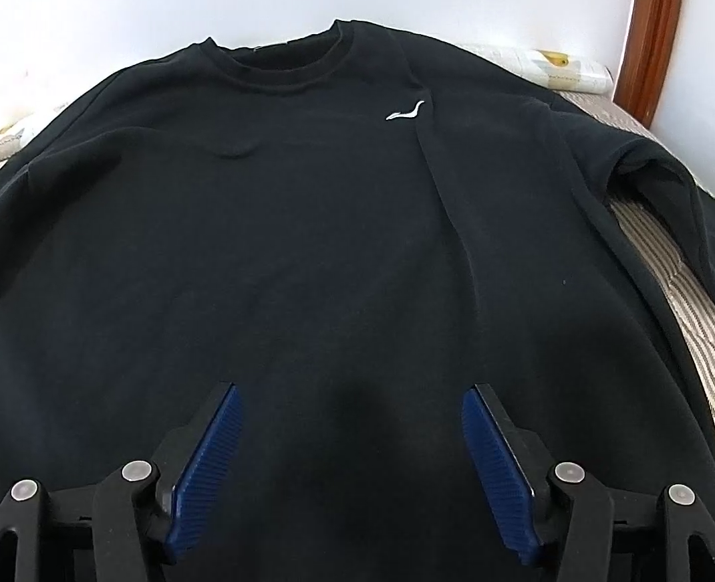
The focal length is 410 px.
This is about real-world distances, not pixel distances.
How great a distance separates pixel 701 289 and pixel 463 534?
0.256 metres

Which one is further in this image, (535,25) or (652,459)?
(535,25)

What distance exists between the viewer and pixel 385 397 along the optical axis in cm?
17.8

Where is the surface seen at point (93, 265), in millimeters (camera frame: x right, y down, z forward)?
(-179, -16, 237)

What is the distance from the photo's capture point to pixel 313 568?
5.08 inches

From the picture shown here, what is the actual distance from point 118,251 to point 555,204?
303 mm

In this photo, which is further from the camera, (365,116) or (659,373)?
(365,116)

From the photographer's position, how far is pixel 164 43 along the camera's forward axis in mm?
385

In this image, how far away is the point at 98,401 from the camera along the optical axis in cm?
17.5

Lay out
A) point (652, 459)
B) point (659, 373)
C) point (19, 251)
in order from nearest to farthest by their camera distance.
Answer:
point (652, 459) < point (659, 373) < point (19, 251)

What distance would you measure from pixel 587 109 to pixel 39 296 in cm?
60.0

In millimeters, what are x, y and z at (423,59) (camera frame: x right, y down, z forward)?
(73, -253, 397)

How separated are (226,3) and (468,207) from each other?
1.205ft

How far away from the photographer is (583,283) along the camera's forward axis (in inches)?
8.29

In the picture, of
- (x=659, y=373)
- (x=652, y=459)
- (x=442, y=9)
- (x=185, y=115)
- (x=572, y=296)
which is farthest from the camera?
(x=442, y=9)

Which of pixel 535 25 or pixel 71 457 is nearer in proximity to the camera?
pixel 71 457

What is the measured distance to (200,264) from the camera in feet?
0.780

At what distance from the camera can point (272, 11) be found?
0.387 metres

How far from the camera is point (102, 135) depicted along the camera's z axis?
303 mm

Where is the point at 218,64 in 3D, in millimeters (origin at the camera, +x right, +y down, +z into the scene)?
(-146, -238, 369)

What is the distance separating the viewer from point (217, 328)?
0.207 m

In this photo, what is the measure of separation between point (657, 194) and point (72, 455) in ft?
1.343

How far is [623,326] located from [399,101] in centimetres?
30.2
